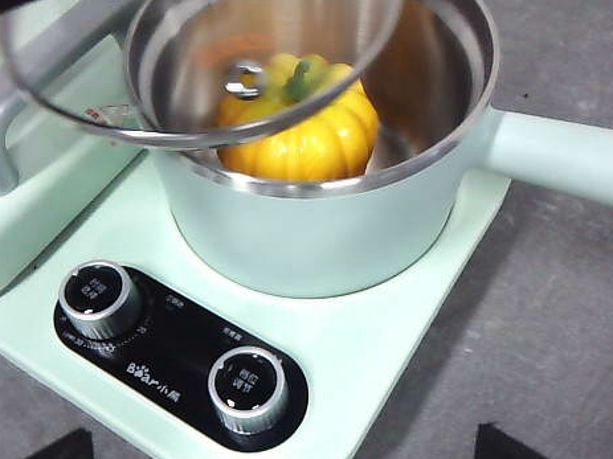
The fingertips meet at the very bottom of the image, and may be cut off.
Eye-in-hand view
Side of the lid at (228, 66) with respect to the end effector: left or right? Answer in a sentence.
To bring the tool in line with the lid at (228, 66), nudge it left.
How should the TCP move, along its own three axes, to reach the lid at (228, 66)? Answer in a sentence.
It's 2.8 centimetres to the left, 7.4 centimetres up and 22.5 centimetres forward.
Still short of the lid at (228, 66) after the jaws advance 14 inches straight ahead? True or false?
false
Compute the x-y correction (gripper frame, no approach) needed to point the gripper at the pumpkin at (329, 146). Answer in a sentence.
The gripper should go 2.1 centimetres to the right and 4.1 centimetres up.
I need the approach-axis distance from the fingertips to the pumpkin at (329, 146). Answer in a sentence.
The fingertips would draw level with the pumpkin at (329, 146) after a forward move of 17.7 centimetres.
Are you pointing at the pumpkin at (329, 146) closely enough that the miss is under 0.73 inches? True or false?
false
